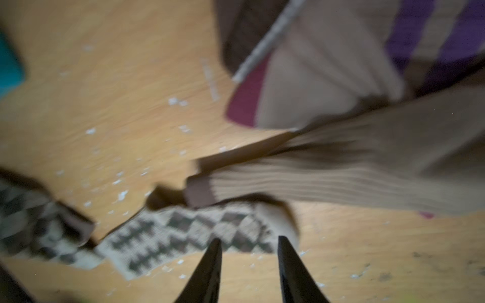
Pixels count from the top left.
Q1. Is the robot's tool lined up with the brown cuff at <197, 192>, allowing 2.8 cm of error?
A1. No

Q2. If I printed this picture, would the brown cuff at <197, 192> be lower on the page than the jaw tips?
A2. No.

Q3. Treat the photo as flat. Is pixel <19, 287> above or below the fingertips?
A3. Pixel <19, 287> appears below the fingertips in the photo.

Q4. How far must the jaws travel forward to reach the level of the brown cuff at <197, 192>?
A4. About 66 mm along the axis.

